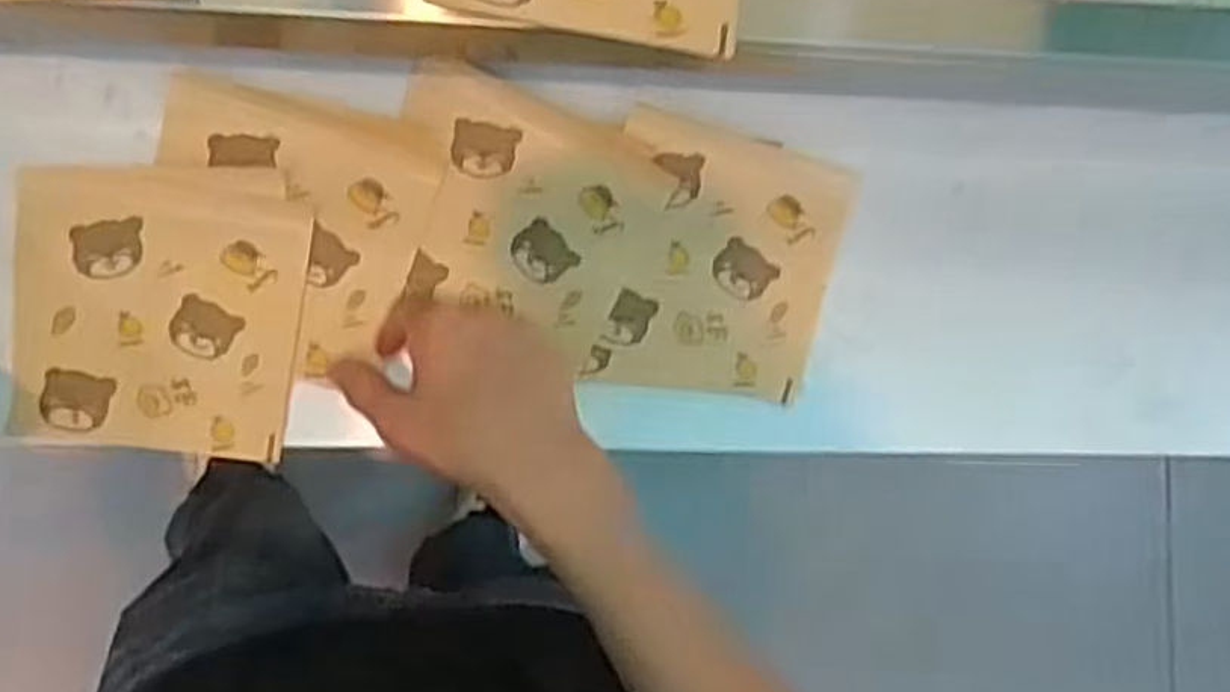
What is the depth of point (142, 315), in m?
0.558
